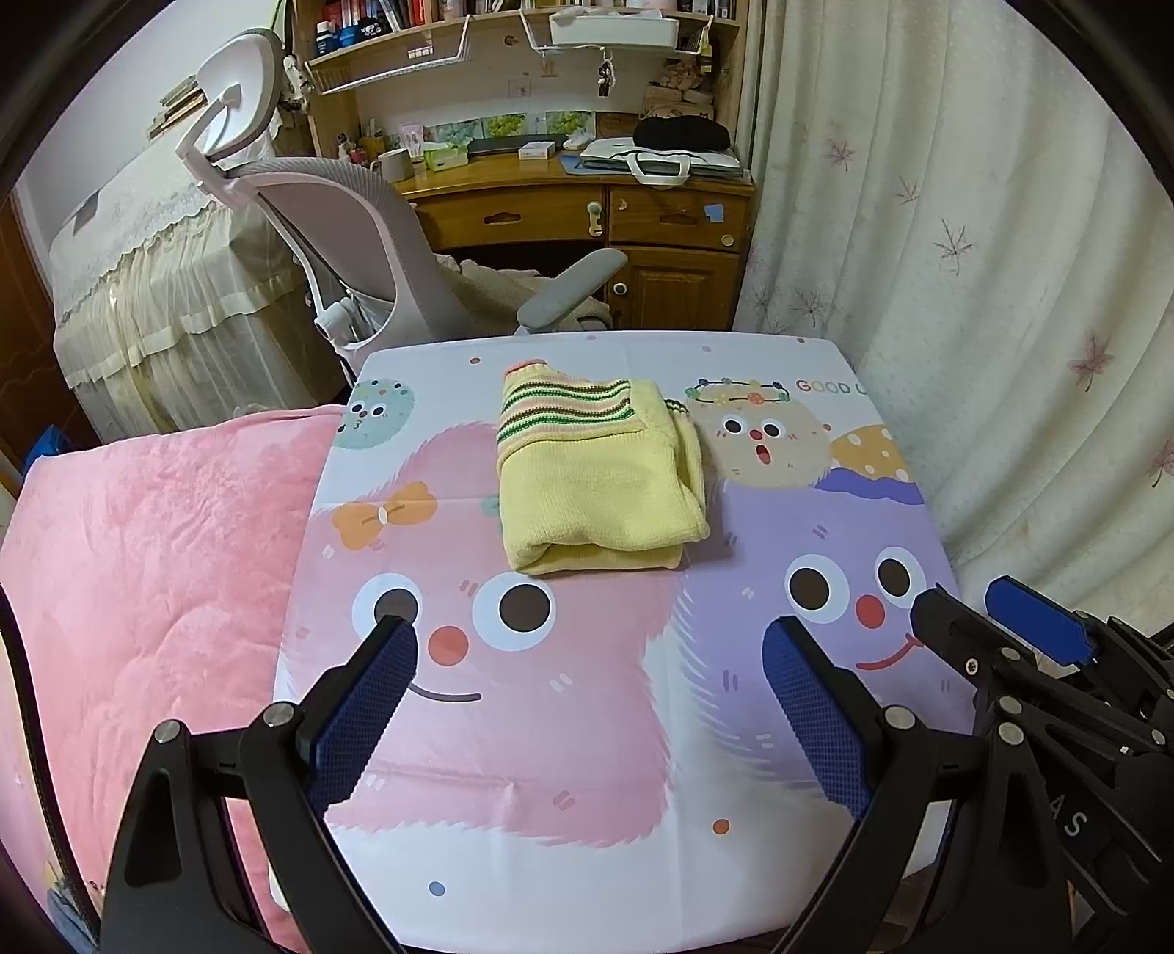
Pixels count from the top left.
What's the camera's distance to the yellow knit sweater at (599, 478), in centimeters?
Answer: Roughly 34.7 cm from the viewpoint.
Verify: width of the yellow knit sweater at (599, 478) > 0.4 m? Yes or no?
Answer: no
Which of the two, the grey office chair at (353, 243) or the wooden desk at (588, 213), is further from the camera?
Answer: It's the wooden desk.
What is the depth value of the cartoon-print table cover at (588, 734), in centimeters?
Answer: Somewhere near 30.1 cm.
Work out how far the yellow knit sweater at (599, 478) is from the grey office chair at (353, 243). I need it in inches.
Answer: ~18.9 in
